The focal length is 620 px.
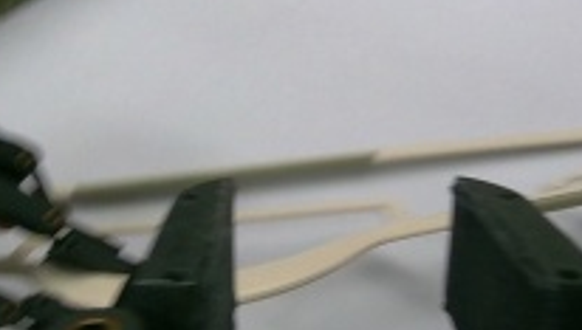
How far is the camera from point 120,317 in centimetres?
7.2

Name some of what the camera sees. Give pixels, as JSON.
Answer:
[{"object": "hanger", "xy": [512, 145]}]

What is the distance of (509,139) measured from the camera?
0.30 m

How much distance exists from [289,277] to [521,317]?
17.1cm

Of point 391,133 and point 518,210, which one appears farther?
point 391,133

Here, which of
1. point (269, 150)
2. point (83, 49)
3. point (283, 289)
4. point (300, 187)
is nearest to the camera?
point (283, 289)

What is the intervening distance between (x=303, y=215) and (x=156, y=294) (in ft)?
0.69

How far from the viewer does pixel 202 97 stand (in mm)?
355

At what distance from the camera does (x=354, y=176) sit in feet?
0.98

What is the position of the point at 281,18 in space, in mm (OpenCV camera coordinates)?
(-6, -96, 406)

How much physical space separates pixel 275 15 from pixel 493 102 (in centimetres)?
15.8

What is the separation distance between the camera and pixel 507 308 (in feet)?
0.25

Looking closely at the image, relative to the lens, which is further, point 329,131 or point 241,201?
point 329,131

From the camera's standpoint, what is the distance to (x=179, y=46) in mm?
396

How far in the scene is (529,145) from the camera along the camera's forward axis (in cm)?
29.7

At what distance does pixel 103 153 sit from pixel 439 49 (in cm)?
19.9

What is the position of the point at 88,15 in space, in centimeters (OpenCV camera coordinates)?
(-14.2, -10.5, 43.6)

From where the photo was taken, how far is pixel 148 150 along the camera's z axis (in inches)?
12.88
